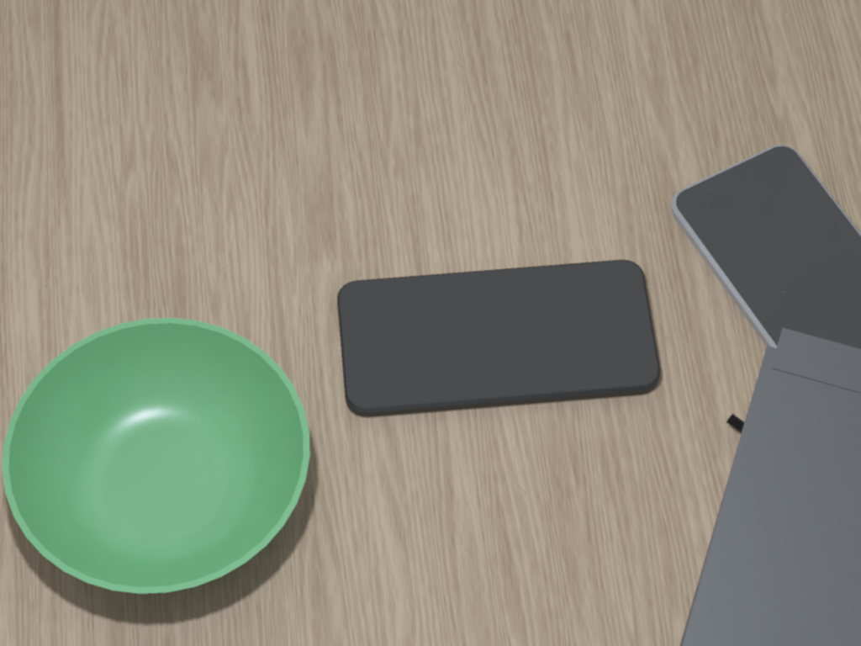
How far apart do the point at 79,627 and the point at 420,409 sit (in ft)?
0.641

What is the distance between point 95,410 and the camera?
1015 millimetres

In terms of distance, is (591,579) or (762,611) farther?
(591,579)

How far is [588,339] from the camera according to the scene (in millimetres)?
1041

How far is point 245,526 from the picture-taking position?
98.6cm

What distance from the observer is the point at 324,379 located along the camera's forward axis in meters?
1.039

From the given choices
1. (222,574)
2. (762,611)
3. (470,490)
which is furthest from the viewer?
(470,490)

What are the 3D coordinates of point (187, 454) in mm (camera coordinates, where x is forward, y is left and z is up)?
(1013, 118, -64)

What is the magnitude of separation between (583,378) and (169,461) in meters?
0.208

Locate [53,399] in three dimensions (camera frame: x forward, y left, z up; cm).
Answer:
(100.1, 18.2, -3.7)

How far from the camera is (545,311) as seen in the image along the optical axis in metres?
1.049

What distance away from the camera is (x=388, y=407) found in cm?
102.2

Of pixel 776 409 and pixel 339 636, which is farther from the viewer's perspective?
pixel 339 636

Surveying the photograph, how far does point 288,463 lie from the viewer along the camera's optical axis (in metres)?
0.987

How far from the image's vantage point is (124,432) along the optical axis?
1019 mm

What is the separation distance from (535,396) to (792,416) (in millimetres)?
332

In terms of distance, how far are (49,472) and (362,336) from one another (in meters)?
0.169
